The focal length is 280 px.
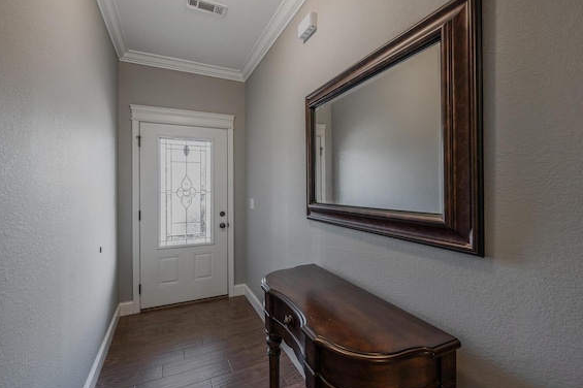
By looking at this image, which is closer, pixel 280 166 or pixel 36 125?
pixel 36 125

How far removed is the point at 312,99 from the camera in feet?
5.85

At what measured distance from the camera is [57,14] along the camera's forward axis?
1359 millimetres

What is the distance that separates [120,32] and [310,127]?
205 centimetres

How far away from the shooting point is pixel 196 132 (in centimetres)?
325

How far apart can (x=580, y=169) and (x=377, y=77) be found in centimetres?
84

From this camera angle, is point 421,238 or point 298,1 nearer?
point 421,238

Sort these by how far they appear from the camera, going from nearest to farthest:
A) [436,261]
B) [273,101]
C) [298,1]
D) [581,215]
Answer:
[581,215] < [436,261] < [298,1] < [273,101]

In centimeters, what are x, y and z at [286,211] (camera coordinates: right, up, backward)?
(-4, -14, -228)

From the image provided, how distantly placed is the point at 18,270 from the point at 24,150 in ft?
1.41

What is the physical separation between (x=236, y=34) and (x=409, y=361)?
273 centimetres

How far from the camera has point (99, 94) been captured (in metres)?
2.16

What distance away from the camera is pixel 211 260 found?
336 cm

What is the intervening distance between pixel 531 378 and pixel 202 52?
328cm

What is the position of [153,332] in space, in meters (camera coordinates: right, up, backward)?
(-1.25, -1.26, -2.64)

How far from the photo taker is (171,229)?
320cm

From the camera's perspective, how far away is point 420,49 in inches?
41.3

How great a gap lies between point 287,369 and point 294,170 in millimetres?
1455

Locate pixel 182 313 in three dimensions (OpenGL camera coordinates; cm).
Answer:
(-113, -124, -303)

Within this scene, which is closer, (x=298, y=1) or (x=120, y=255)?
(x=298, y=1)

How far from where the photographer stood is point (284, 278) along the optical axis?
1.53 meters

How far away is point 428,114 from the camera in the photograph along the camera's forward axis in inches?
40.8

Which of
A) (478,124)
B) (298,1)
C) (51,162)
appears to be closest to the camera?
(478,124)
